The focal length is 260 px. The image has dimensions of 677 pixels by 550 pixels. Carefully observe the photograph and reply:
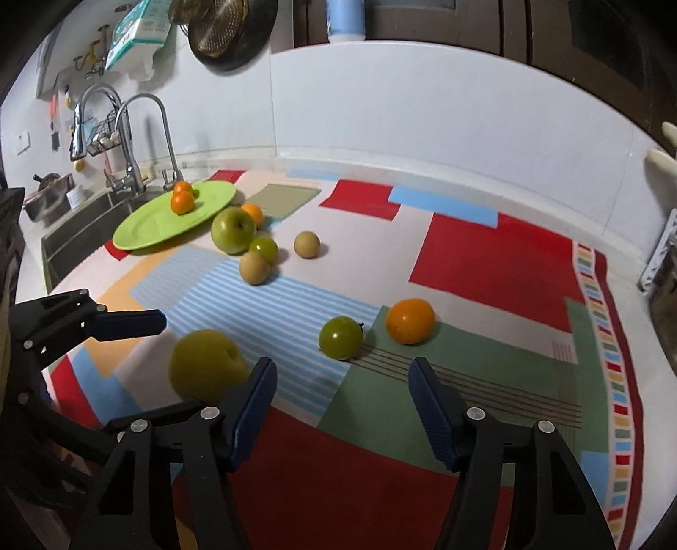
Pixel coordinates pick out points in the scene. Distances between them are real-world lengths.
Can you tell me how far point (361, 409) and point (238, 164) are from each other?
1.682 feet

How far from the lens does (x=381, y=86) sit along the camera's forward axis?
0.286 metres

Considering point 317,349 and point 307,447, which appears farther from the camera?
point 317,349

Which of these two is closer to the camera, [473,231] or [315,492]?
[315,492]

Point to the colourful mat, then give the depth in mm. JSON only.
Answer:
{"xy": [487, 262], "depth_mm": 250}

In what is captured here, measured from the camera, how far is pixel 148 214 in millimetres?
355

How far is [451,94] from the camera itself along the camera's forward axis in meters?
0.255

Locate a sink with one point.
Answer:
(64, 229)

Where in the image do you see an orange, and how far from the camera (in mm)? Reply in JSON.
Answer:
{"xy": [411, 320], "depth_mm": 166}

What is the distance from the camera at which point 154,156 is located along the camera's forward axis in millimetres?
577

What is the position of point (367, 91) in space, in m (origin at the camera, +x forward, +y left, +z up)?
(0.299, -0.037, 0.293)

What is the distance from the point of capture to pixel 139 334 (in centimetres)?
13.2

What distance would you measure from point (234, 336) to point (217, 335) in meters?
0.054

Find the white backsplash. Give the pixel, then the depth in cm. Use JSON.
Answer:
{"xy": [423, 119], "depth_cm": 29.7}

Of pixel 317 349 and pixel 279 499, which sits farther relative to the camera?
pixel 317 349

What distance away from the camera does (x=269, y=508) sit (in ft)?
0.322

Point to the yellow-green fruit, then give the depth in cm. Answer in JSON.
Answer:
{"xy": [206, 366], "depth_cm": 11.8}

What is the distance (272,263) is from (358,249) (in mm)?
89

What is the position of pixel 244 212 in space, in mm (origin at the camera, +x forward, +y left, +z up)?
(252, 102, 83)

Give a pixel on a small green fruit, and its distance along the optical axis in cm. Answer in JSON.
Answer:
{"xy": [341, 337], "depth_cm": 15.8}

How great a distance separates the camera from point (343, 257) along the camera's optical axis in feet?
0.846

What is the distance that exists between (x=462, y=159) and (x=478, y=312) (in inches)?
9.46

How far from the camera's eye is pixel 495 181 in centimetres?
30.5
